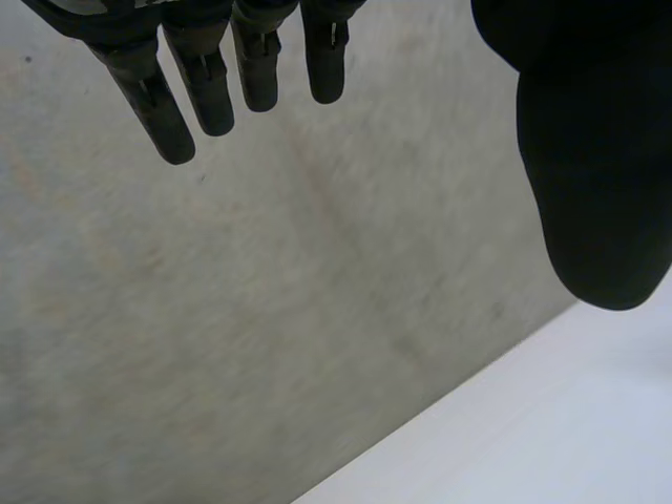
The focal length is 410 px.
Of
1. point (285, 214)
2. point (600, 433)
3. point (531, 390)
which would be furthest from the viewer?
point (285, 214)

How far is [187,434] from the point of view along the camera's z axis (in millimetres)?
580

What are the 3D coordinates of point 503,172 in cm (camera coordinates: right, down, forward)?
(30.5, -15.2, 75.2)

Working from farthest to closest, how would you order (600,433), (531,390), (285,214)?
1. (285,214)
2. (531,390)
3. (600,433)

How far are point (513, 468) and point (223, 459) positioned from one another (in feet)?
1.28

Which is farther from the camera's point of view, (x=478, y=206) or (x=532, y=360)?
(x=478, y=206)

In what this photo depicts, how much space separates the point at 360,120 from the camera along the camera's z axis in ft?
2.28

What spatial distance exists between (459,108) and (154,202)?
543mm

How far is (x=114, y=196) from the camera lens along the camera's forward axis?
1.938 feet

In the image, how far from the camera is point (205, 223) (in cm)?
61.7

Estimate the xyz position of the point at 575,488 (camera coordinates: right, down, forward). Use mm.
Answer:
(211, 206, 360)

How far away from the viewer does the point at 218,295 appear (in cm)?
61.0

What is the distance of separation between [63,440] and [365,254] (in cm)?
49.7

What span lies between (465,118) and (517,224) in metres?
0.21

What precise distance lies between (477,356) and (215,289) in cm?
44.4

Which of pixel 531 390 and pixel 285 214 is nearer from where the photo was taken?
pixel 531 390

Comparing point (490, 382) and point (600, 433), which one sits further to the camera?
point (490, 382)

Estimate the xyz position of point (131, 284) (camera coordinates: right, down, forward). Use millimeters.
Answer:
(-292, 41, 584)

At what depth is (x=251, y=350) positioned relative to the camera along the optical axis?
0.61 meters

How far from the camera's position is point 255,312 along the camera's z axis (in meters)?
0.62

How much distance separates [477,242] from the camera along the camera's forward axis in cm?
72.3

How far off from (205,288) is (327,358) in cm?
21.3

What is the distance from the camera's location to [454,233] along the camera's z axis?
715 millimetres
